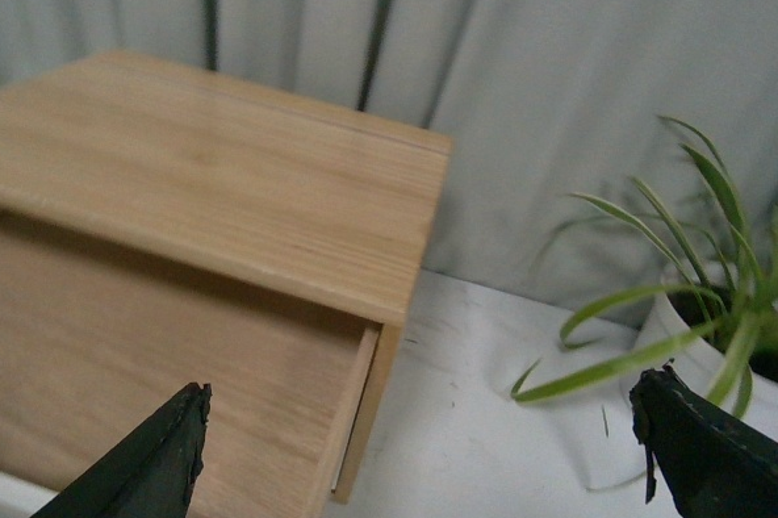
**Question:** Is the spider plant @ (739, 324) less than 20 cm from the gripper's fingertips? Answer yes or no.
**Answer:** No

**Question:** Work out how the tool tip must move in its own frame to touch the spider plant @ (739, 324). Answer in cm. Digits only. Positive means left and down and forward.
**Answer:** -29.4, 17.3, 26.0

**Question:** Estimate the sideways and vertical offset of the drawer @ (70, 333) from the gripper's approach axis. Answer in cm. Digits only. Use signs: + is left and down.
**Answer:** 18.8, 12.7

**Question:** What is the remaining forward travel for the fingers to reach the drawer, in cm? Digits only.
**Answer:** 18.5

